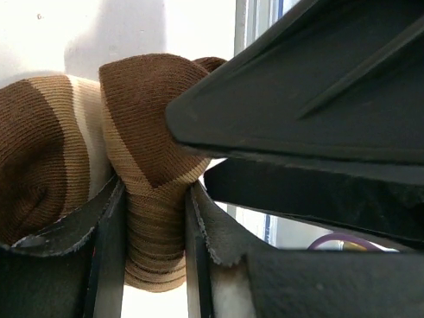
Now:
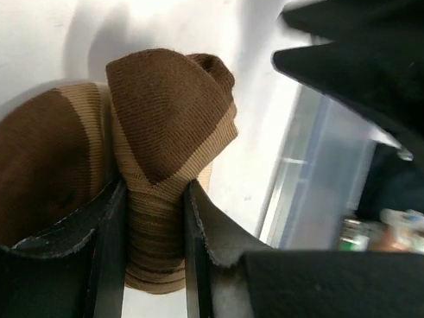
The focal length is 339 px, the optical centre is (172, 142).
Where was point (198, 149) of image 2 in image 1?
moved
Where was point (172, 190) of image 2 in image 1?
moved
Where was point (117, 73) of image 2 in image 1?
moved
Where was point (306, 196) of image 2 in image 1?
hidden
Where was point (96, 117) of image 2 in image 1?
moved
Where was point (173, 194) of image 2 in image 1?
moved
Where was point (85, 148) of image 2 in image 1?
moved
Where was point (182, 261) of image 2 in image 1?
moved
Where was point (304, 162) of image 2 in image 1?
hidden
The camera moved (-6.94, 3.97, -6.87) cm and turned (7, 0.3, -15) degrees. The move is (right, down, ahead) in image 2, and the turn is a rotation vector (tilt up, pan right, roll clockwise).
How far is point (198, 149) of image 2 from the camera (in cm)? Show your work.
Match in image 1: it moved, so can't triangulate
Depth by eye ≈ 11.6 cm
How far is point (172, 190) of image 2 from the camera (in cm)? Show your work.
Match in image 1: it moved, so can't triangulate
Depth by eye ≈ 11.9 cm
